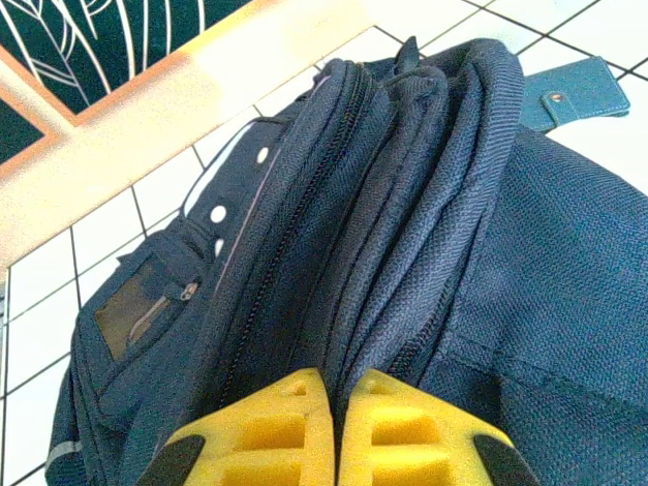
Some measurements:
the zipped student bag at (408,251) depth value - 8.2 centimeters
the spot at pixel (141,219)/the spot at pixel (112,42) closer to camera - The spot at pixel (112,42)
the spot at pixel (139,69) range from camera - 46.9 centimeters
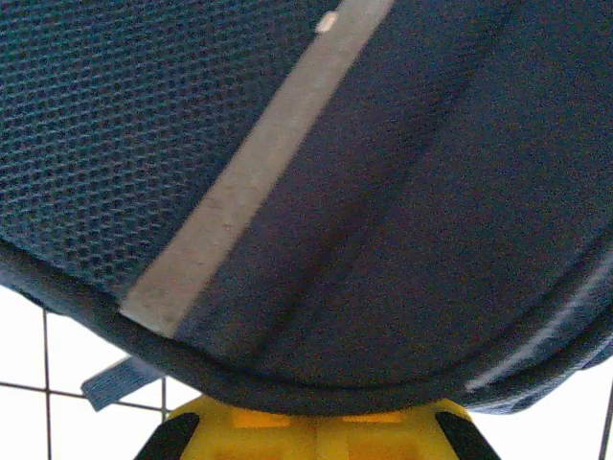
the spot at pixel (544,416) depth value - 24.1 centimeters
the spot at pixel (226,440)/the spot at pixel (129,402) closer to camera - The spot at pixel (226,440)
the spot at pixel (52,413) range from camera - 30.1 centimeters
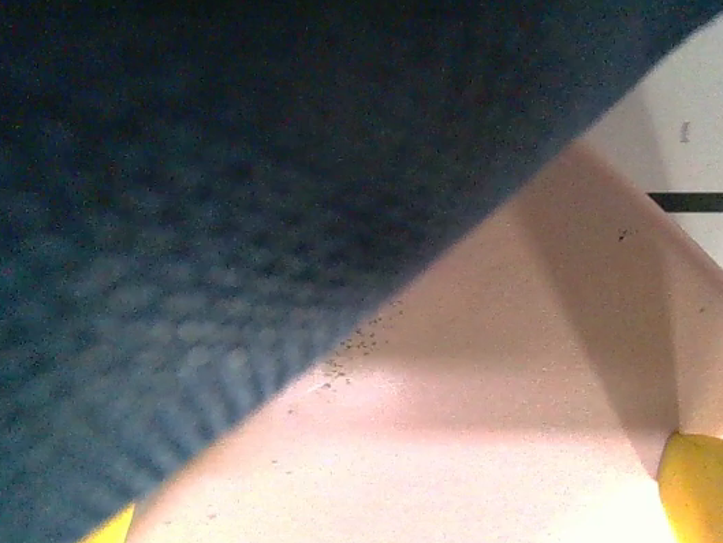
the spot at pixel (666,521) depth value - 13.4 centimeters
the spot at pixel (559,274) range from camera - 7.9 centimeters
